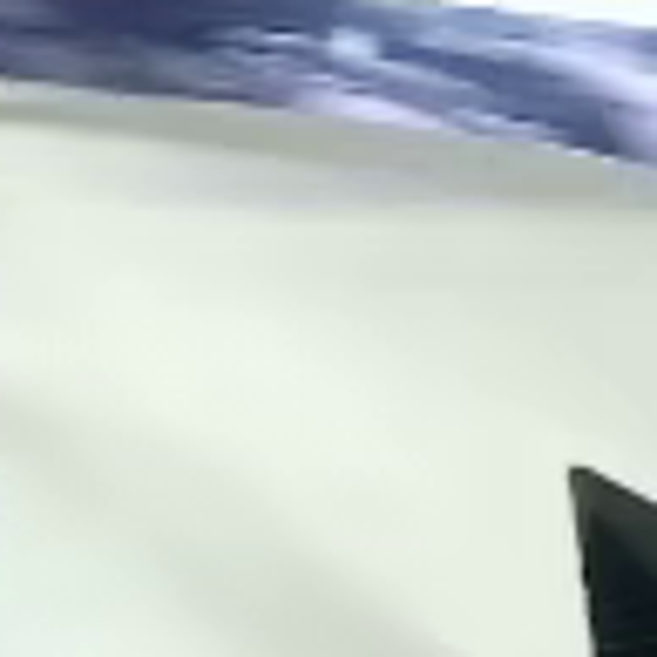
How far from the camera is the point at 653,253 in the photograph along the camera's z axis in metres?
0.26

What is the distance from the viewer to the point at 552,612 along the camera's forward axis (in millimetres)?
300

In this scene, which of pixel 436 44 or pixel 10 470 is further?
pixel 10 470

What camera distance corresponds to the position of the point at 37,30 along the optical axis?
0.32 metres

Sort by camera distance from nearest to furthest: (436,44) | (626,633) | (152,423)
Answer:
1. (626,633)
2. (436,44)
3. (152,423)

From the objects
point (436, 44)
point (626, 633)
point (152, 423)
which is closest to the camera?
point (626, 633)

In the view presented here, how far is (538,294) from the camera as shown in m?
0.28

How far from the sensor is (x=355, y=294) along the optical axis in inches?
11.74

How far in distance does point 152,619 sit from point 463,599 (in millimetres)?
90

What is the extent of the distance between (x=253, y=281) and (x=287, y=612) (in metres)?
0.08

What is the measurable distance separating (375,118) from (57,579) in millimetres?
163

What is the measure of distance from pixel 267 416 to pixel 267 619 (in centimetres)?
5.3

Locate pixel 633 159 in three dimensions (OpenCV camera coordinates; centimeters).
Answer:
(5.0, -2.8, 25.7)

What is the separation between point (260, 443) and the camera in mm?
328

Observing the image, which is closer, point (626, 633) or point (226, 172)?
point (626, 633)

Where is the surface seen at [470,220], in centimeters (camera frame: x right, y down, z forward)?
(2.5, -1.9, 27.9)

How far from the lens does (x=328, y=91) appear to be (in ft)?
0.94

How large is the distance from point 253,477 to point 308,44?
0.322 feet

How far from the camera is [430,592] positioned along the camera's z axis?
1.038 feet

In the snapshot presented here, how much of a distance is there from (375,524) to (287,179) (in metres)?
0.07

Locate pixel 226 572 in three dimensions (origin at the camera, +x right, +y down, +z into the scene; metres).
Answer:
(-0.023, 0.055, 0.350)

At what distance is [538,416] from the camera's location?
0.935ft

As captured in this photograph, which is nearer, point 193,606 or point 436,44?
point 436,44
